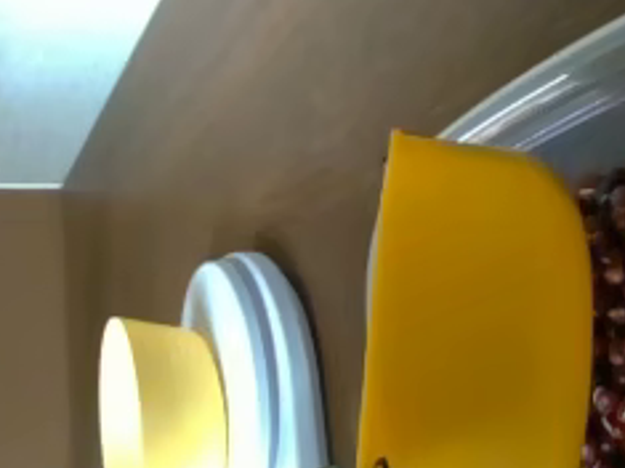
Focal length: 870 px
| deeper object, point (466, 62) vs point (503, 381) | Point (466, 62) |
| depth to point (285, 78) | 48 centimetres |
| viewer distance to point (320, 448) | 42 centimetres |
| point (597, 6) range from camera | 25 centimetres |
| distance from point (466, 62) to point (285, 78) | 18 centimetres |
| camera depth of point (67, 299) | 121 centimetres |
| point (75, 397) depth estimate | 116 centimetres |
